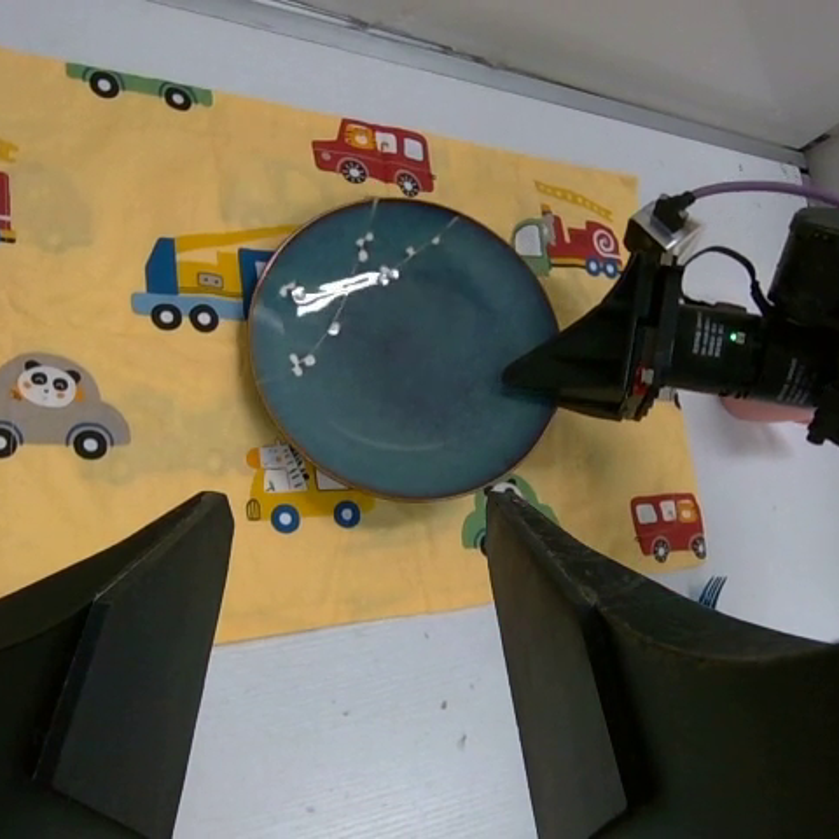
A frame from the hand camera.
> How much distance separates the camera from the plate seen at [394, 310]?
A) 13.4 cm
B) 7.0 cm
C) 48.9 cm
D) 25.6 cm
C
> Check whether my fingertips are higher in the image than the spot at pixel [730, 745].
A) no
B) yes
B
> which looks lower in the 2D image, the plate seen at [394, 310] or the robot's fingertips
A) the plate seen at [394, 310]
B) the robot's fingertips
B
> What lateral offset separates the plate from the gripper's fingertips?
right 1.6 cm
